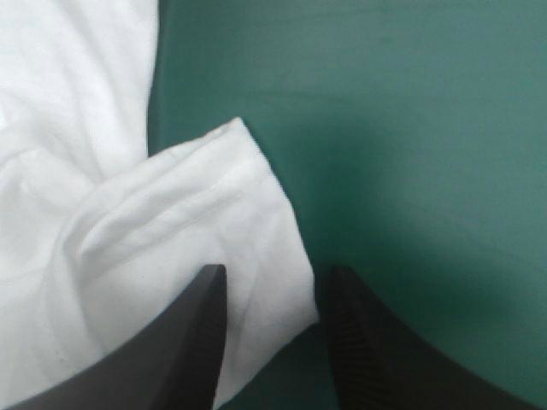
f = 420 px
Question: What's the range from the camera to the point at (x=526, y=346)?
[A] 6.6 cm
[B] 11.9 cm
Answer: [B]

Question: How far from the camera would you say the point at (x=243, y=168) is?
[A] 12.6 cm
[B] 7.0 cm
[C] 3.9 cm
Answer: [A]

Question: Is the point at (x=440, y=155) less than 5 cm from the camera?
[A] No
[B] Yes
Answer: [A]

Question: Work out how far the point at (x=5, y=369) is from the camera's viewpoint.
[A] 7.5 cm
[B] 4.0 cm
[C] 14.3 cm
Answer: [C]

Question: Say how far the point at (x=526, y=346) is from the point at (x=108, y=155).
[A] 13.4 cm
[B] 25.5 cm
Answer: [A]

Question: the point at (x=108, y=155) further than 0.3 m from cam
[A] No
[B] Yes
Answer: [A]

